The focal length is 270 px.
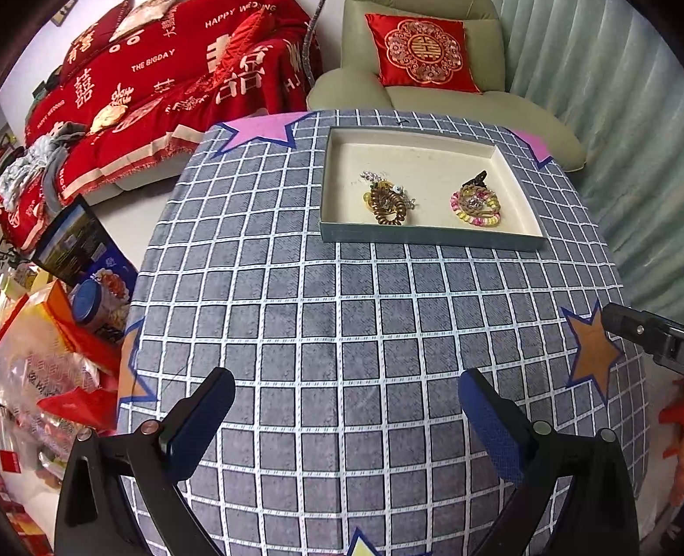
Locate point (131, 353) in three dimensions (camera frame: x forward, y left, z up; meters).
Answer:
(0.238, 0.249, -0.085)

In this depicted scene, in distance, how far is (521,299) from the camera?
0.268m

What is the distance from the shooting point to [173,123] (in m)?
0.754

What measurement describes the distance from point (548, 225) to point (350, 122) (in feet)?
1.267

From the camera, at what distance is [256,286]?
28.1 cm

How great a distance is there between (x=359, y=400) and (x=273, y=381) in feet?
0.268

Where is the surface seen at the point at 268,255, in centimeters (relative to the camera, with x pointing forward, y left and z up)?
(30.1, 8.4, 2.6)

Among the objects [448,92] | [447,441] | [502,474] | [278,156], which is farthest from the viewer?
[448,92]

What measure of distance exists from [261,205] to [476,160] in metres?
0.355

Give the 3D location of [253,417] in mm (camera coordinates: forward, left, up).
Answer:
(216, 82, -128)

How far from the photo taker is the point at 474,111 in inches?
27.58

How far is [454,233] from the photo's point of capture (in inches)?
11.01

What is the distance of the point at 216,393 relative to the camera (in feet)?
0.283

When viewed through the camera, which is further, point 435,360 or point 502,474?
point 435,360

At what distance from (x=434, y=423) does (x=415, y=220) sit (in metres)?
0.230

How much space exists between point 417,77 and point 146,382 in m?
1.133

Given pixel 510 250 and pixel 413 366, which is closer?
pixel 413 366

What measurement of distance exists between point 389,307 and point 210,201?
0.293 meters

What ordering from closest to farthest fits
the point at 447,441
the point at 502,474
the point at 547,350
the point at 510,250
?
1. the point at 502,474
2. the point at 447,441
3. the point at 547,350
4. the point at 510,250

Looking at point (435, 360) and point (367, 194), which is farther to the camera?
point (367, 194)

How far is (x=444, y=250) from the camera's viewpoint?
0.987 feet

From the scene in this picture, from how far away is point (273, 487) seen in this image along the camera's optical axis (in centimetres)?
18.3

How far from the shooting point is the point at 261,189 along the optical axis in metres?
0.357
